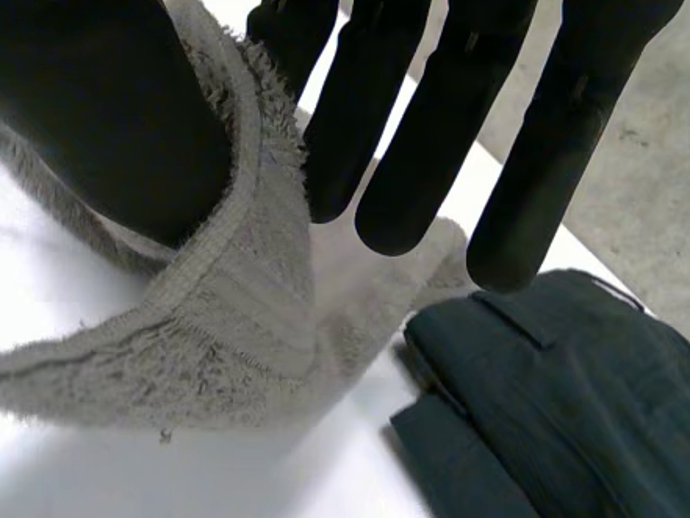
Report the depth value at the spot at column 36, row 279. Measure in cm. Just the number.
23.7
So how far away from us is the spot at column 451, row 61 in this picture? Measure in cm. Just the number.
13.2
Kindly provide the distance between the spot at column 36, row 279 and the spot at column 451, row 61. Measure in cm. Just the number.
18.6
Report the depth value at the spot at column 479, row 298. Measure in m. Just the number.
0.348
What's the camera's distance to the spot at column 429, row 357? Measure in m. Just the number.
0.323
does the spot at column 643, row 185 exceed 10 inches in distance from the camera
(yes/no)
Yes
